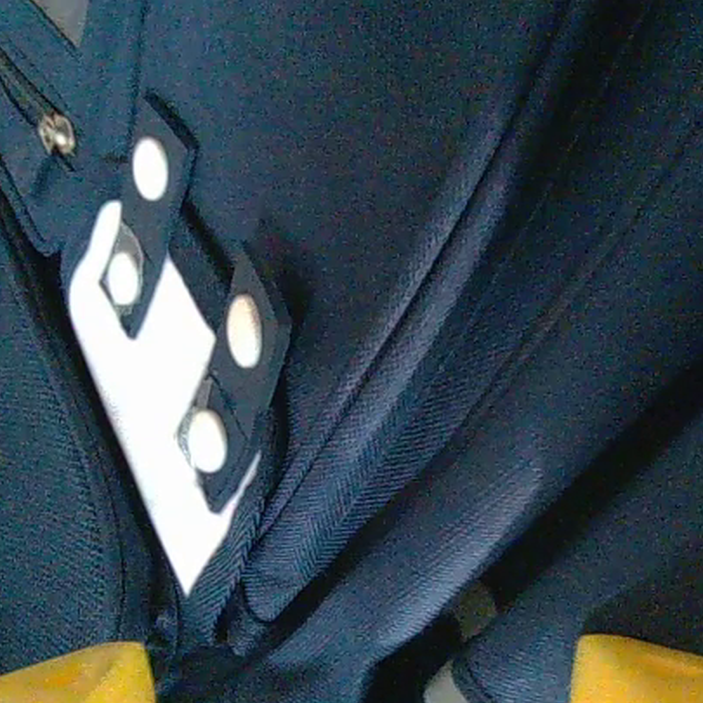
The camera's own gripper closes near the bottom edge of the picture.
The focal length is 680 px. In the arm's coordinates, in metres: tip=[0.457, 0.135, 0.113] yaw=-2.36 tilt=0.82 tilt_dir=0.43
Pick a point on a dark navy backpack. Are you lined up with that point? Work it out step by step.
Dark navy backpack: pixel (446, 223)
Where the gripper would land if it went straight down: (473, 607)
Gap right in the picture ~ -0.002 m
Gap up in the picture ~ 0.061 m
Picture right, in the arm's axes = (cos(yaw), sin(yaw)) = (cos(-2.36), sin(-2.36)) = (-0.710, -0.704)
Picture up, in the arm's axes = (-sin(yaw), cos(yaw)) = (0.704, -0.710)
Move = gap right * picture right + gap up * picture up = -0.002 * (-0.710, -0.704) + 0.061 * (0.704, -0.710) = (0.044, -0.042) m
New position = tip + move = (0.457, 0.135) + (0.044, -0.042) = (0.501, 0.093) m
Distance to move = sqrt(0.044**2 + (-0.042)**2) = 0.061 m
Lined up (within 0.02 m)? 0.061 >= 0.02, so no
